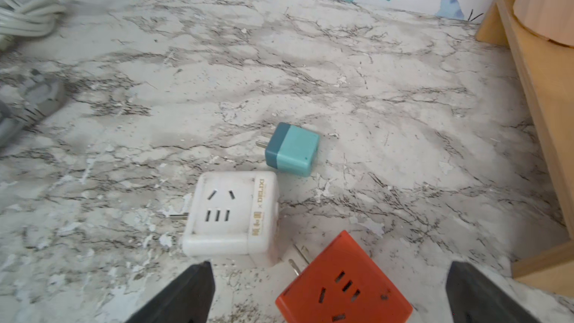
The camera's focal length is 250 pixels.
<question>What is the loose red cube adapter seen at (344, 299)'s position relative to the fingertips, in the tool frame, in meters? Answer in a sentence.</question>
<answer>That's 0.012 metres to the right, 0.056 metres down and 0.029 metres forward.</answer>
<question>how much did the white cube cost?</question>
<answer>the photo doesn't show a price, so i can't tell what it cost.</answer>
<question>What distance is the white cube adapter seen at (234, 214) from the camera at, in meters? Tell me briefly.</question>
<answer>0.175 metres or so.</answer>
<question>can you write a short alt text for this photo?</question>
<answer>three small cube-shaped plug adapters in different colours sit on a marble-patterned surface.</answer>
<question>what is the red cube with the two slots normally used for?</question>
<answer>plugging in or charging electrical devices</answer>
